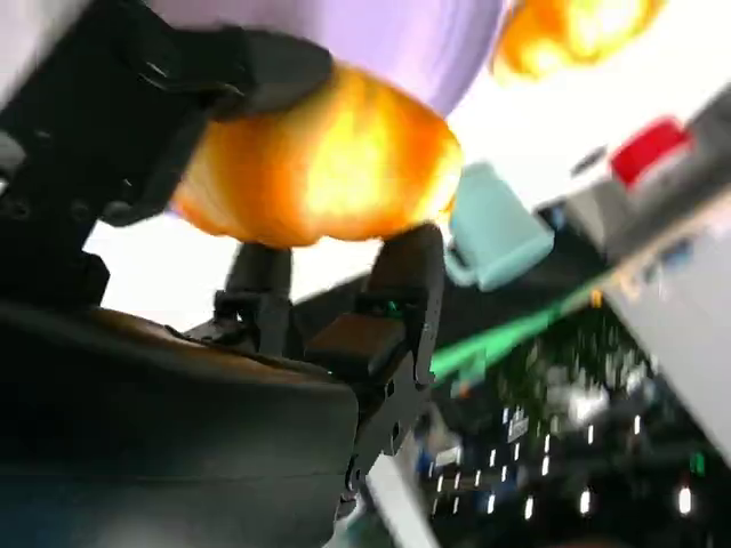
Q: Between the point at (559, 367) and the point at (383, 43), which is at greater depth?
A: the point at (559, 367)
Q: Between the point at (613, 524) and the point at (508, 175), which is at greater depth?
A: the point at (613, 524)
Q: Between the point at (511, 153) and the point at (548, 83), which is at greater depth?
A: the point at (511, 153)
